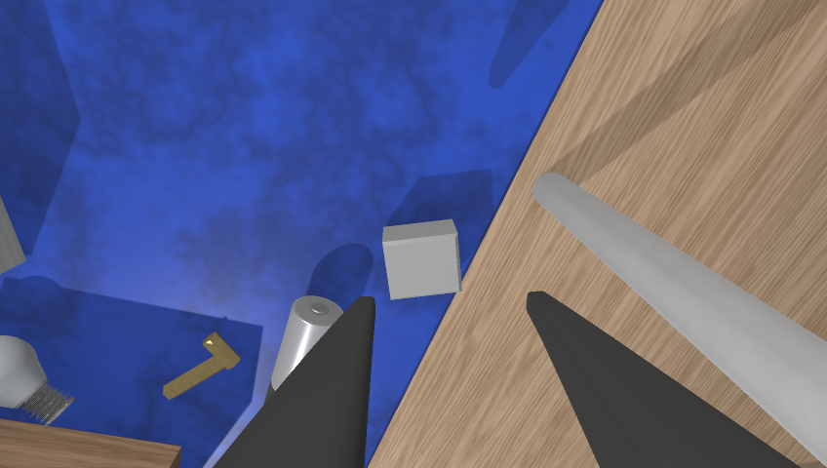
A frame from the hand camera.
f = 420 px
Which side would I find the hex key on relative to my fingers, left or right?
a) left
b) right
a
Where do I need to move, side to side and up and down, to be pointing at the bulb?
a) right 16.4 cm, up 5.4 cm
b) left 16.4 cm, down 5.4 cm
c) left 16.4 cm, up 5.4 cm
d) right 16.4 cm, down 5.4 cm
b
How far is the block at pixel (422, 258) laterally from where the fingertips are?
left 0.6 cm
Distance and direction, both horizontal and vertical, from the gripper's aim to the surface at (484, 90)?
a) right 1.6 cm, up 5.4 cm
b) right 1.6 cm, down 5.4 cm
a
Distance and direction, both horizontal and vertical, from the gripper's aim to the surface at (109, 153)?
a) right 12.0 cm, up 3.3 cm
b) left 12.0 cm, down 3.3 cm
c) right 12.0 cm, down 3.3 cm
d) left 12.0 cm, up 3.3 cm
d
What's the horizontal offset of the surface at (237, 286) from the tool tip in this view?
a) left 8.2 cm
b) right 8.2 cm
a
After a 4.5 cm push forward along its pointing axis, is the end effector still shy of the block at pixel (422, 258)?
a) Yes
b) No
b
